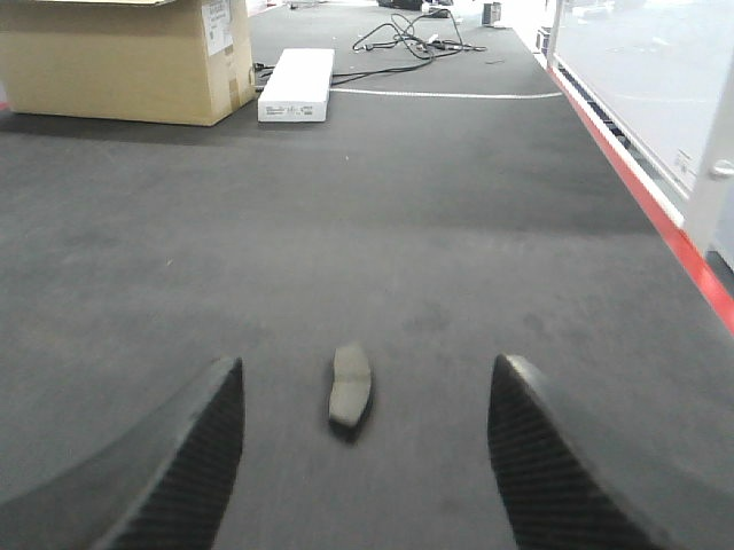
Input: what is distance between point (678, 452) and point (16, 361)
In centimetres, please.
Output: It comes to 54.7 centimetres.
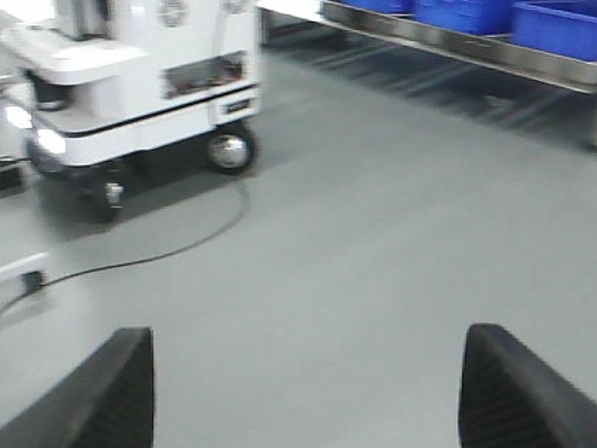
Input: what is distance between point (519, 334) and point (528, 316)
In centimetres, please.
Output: It comes to 8.3 centimetres.
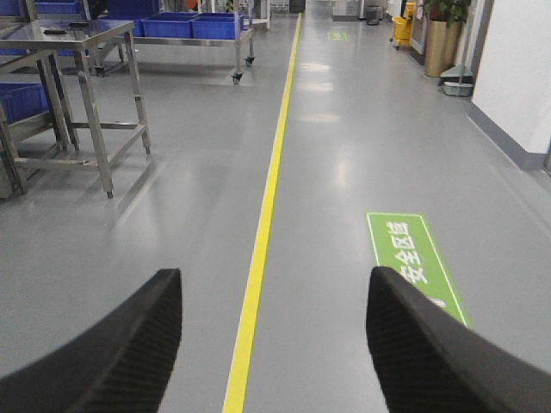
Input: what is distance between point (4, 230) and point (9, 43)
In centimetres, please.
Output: It comes to 83.9 centimetres.
